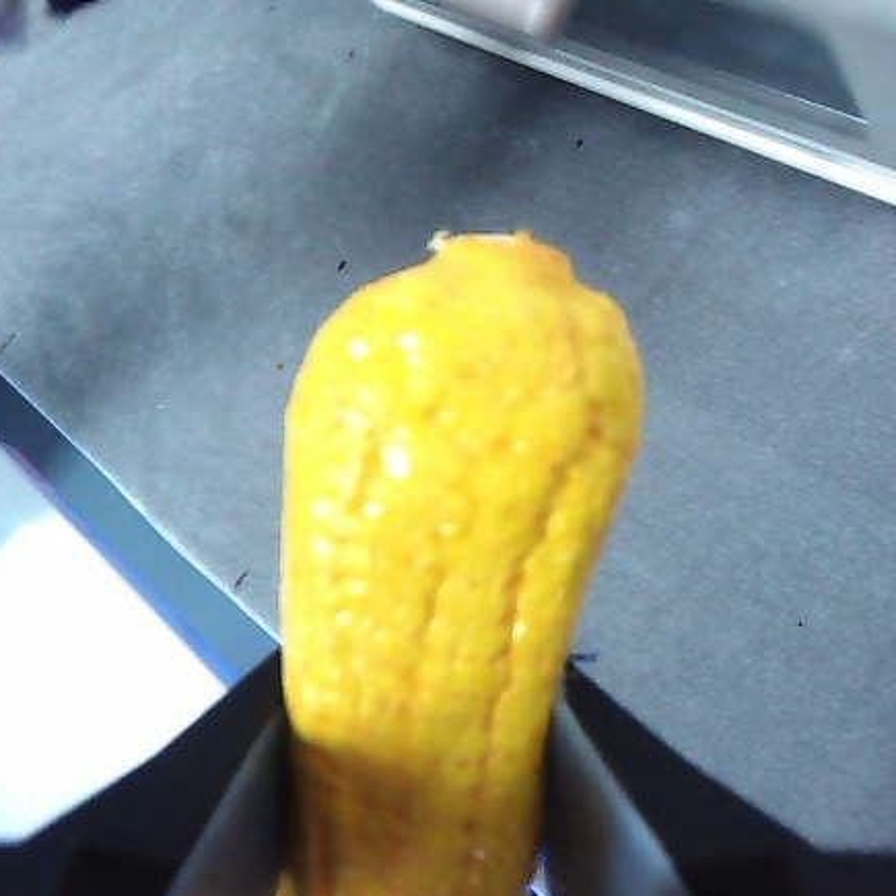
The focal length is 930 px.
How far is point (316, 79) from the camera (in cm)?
49.8
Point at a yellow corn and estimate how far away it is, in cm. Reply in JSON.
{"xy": [454, 538], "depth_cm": 9.1}
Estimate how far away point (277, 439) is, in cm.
43.8
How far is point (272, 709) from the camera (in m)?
0.108
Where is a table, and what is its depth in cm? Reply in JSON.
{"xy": [771, 410], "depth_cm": 35.1}
